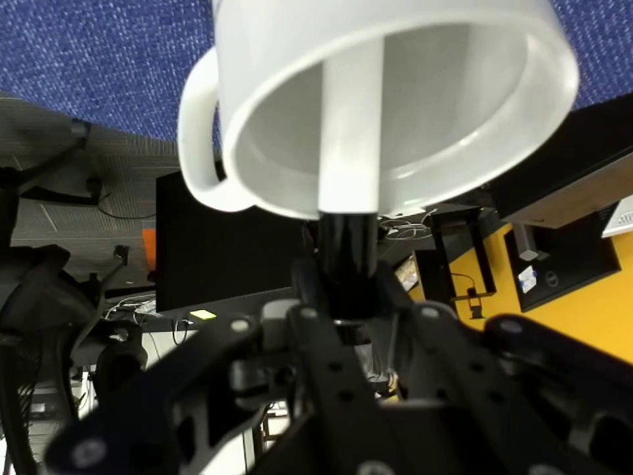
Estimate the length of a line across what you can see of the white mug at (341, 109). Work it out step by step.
Actual span ≈ 8.6 cm
Edge pixels: (219, 109), (570, 109)
Span in the image = 570 - 219 = 351 px
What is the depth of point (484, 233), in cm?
258.0
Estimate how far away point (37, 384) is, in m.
1.376
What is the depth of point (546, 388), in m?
0.113
